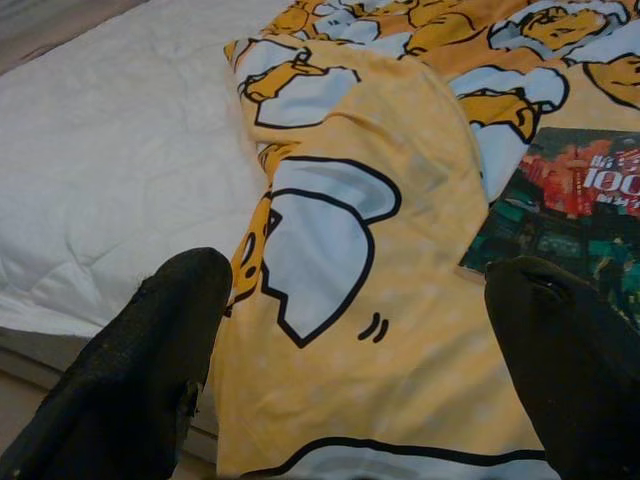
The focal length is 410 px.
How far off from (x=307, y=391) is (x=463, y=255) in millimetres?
153

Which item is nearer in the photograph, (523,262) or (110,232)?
(523,262)

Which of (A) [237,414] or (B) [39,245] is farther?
(B) [39,245]

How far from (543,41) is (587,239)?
36.9 centimetres

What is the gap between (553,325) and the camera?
73 millimetres

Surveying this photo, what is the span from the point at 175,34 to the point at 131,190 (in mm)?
644

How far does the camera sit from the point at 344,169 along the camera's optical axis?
339 mm

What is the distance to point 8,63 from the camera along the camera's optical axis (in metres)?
1.053

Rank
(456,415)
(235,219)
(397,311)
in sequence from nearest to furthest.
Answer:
1. (456,415)
2. (397,311)
3. (235,219)

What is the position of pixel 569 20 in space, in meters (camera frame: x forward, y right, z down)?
(0.567, 0.346, -0.310)

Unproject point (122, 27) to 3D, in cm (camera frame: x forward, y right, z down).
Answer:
(113.3, -56.8, -60.1)

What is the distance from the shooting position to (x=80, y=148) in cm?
62.8

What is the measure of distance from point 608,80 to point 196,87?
0.599 m

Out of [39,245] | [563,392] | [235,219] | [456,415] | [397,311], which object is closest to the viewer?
[563,392]

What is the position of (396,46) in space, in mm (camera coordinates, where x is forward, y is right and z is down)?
(610, 110, -294)

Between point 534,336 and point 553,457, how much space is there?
0.021m

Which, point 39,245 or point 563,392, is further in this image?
point 39,245

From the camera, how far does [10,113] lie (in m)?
0.806

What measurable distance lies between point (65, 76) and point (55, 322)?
0.696 metres

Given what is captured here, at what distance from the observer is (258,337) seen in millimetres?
300

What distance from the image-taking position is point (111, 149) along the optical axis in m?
0.602

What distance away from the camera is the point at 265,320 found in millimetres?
302

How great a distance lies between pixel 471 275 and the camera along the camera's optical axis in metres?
0.297
